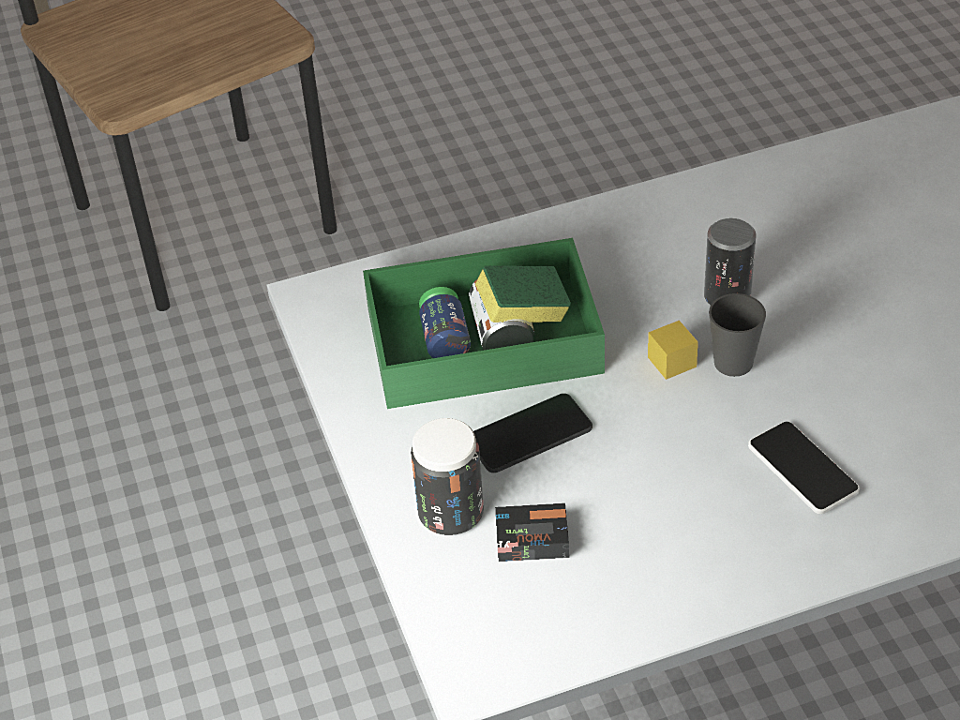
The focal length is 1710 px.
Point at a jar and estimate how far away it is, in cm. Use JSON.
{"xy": [447, 476], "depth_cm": 206.3}
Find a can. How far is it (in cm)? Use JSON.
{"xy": [728, 259], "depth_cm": 233.3}
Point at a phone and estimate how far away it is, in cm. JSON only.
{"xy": [531, 432], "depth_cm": 225.3}
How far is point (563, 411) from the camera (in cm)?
227.7
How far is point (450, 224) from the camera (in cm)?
348.8
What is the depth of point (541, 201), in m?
3.525
